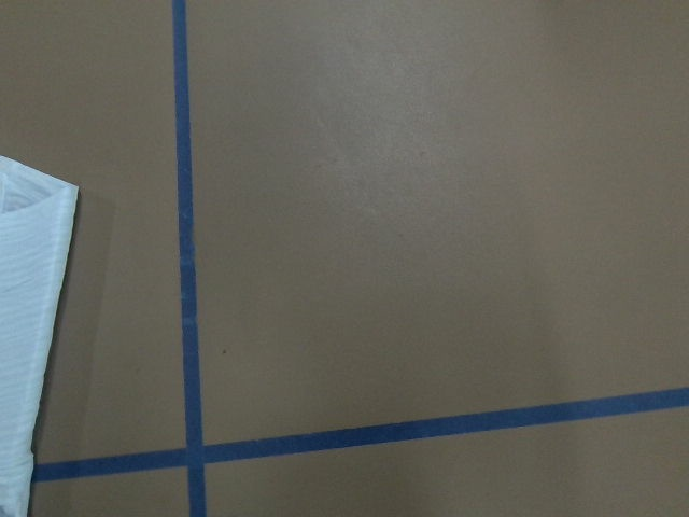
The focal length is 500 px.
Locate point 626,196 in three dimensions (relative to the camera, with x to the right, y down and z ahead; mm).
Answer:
(171, -37, 303)

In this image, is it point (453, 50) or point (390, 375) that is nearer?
point (390, 375)

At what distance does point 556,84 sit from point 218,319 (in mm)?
264

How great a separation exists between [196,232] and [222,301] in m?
0.05

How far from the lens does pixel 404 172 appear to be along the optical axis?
31.8 cm

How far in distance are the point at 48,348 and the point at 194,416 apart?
3.94 inches

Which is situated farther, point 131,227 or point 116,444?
point 131,227

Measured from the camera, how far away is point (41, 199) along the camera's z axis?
0.33 meters

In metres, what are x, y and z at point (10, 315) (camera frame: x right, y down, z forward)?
(-0.211, 0.036, 0.311)

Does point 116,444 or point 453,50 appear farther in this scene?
point 453,50

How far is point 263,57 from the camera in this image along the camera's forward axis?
346 mm

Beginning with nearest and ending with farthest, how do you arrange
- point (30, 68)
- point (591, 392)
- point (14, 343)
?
point (591, 392) < point (14, 343) < point (30, 68)

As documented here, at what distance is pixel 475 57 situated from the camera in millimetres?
333

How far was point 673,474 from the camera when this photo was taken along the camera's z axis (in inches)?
10.54

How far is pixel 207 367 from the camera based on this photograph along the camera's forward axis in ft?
0.99

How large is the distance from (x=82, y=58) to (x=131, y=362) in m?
0.22

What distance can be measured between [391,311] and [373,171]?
9.1 centimetres

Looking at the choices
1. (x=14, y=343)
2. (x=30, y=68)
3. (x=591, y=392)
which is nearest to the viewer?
(x=591, y=392)

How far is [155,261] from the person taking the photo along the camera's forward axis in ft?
1.05

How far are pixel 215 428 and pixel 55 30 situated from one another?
0.31m

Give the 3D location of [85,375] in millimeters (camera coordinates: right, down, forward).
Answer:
(-160, 73, 306)

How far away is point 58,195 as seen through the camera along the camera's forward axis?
31.9 cm

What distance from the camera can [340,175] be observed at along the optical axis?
322 mm
